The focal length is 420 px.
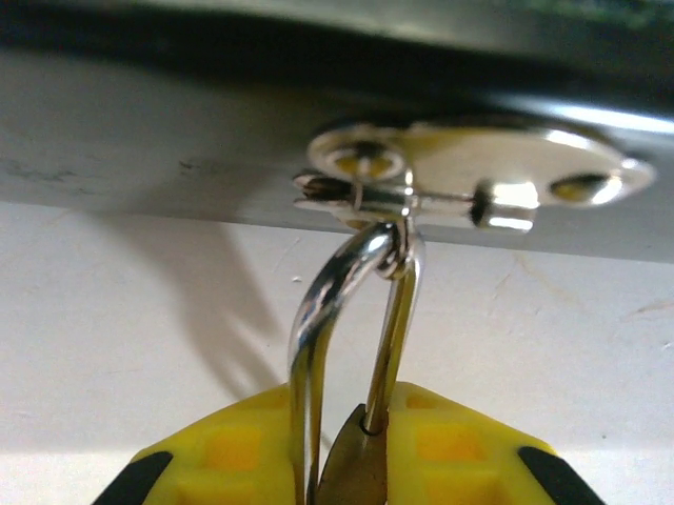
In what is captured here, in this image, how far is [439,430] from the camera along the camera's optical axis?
0.234 feet

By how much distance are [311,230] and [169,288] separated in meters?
0.04

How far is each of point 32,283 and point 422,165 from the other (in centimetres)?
12.0

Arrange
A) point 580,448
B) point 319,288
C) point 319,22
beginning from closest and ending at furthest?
point 319,22 < point 319,288 < point 580,448

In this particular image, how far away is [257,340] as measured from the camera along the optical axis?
0.387 ft

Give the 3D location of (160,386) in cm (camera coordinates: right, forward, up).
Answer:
(-5.0, 11.7, -3.9)

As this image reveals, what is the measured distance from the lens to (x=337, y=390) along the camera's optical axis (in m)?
0.12

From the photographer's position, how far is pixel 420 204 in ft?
0.21

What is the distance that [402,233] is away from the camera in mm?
66

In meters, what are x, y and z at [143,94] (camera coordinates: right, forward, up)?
(-0.022, 0.046, 0.018)

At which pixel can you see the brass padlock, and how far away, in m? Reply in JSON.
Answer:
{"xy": [316, 316], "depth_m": 0.060}

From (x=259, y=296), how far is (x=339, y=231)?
2.9 centimetres

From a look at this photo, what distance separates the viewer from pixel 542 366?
11.8 centimetres

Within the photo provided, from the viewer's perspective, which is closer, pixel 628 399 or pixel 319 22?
pixel 319 22

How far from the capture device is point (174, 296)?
119 millimetres

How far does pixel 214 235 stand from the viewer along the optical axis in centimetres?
12.0

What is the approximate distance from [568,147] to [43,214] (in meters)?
0.13

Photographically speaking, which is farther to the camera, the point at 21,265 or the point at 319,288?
the point at 21,265
